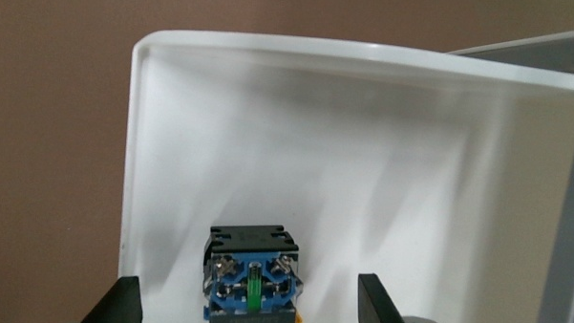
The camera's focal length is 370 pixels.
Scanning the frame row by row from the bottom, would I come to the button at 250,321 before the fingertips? Yes.
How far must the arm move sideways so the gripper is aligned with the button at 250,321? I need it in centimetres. From here, 0.2 centimetres right.
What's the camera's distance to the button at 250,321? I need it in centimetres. Around 13.7 centimetres.
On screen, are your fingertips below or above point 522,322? The fingertips appear above point 522,322 in the camera image.
